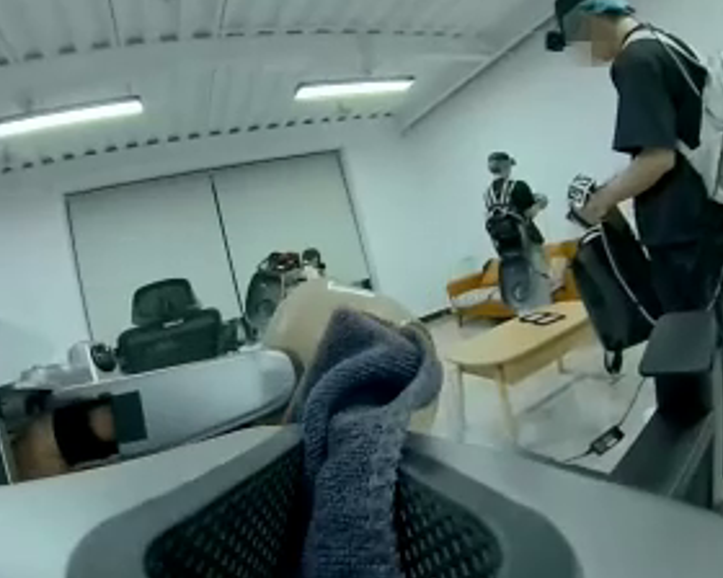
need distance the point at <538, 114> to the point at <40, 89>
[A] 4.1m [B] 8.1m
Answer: [A] 4.1m
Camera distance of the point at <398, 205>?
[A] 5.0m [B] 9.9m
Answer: [A] 5.0m
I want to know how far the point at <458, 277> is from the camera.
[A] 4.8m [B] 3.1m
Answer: [A] 4.8m
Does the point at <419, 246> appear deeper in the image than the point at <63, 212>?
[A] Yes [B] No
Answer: [A] Yes
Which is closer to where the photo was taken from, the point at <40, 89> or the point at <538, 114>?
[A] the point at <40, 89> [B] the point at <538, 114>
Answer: [A] the point at <40, 89>
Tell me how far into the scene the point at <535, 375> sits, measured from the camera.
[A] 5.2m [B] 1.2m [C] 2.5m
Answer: [C] 2.5m
